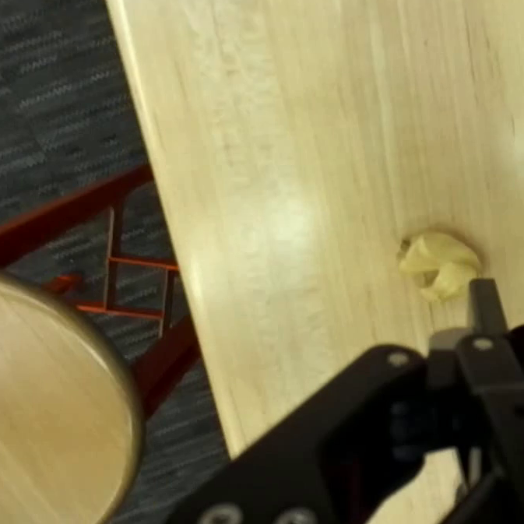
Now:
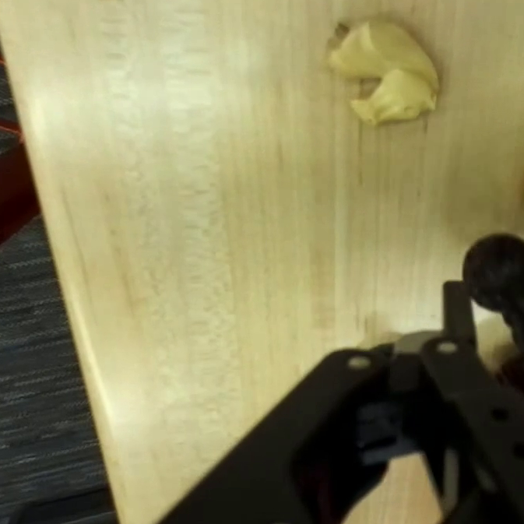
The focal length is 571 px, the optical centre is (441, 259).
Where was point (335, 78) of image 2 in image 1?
[406, 277]
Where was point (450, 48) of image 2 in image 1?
[485, 237]
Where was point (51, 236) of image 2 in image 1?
[223, 423]
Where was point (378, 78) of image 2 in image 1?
[436, 270]
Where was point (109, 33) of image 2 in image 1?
[252, 278]
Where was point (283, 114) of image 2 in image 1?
[372, 307]
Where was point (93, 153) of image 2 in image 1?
[247, 359]
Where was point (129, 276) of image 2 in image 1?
hidden
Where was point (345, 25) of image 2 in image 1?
[407, 240]
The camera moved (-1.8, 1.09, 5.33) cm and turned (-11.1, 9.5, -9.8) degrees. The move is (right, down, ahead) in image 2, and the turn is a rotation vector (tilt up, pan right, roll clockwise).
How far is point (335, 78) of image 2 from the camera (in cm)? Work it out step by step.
Match in image 1: (406, 277)
Lens distortion: small
Without the rotation = (406, 277) rotated by (11.1, -9.5, 9.8) degrees = (315, 150)
Shift in y = 150 - 78 = 72 px
Pixels from centre = 150 - 259 = -109 px
Depth = (focal length * move down - pixels from centre * move ahead) / shift = (571 * 1.09 - (-109) * 5.33) / 72 = (622.39 - (-580.97)) / 72 = 1203.36 / 72 = 16.7 cm
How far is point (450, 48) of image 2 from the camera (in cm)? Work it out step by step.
Match in image 1: (485, 237)
Lens distortion: small
Without the rotation = (485, 237) rotated by (11.1, -9.5, 9.8) degrees = (403, 124)
Shift in y = 124 - 48 = 76 px
Pixels from centre = 124 - 259 = -135 px
Depth = (focal length * move down - pixels from centre * move ahead) / shift = (571 * 1.09 - (-135) * 5.33) / 76 = (622.39 - (-719.55)) / 76 = 1341.94 / 76 = 17.7 cm
